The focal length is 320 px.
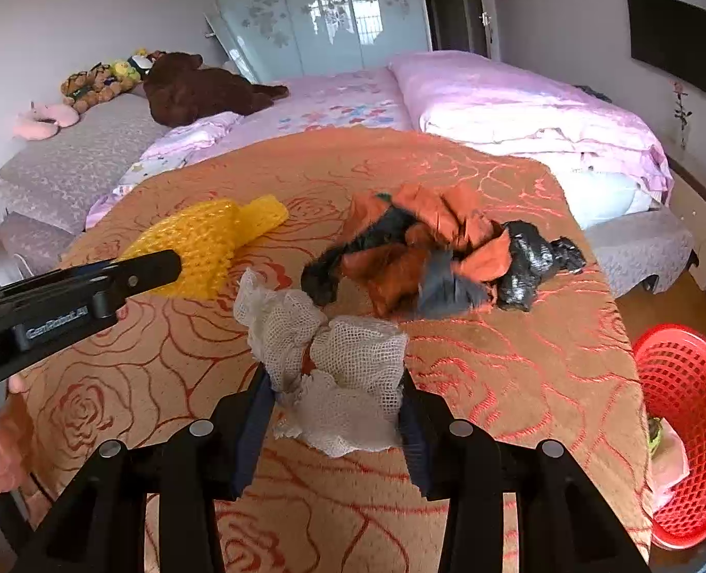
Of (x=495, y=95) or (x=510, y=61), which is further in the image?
(x=510, y=61)

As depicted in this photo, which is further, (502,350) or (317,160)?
(317,160)

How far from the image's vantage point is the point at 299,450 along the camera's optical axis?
13.3cm

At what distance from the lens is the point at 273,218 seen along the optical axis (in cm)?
24.8

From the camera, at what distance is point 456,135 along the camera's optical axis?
620mm

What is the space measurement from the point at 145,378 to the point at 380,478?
155 millimetres

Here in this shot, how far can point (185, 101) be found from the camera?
1167 mm

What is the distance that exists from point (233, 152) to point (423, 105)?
0.462 metres

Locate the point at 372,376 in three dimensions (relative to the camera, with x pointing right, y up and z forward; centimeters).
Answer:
(0.6, -2.6, 9.1)

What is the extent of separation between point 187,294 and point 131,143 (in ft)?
4.378

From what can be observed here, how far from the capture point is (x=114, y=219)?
13.73 inches

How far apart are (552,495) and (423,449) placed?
0.118 feet

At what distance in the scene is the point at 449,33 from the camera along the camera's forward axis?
3.023m

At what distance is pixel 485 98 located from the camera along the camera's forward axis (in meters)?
0.614

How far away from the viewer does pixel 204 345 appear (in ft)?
0.600

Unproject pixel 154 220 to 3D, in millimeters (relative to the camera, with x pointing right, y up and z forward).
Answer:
(-232, 79, 317)

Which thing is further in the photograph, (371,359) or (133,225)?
(133,225)
